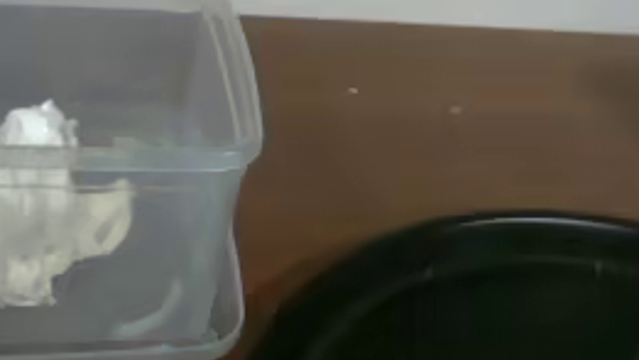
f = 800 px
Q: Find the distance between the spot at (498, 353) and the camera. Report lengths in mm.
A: Roughly 364 millimetres
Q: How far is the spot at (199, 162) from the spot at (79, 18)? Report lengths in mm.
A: Roughly 180 millimetres
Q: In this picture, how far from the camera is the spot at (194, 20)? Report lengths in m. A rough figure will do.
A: Roughly 0.41 metres
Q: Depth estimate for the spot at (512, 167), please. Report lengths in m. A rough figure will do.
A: Roughly 0.51 metres
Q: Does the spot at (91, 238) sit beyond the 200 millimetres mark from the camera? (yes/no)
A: Yes
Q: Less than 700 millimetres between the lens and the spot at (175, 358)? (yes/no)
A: Yes
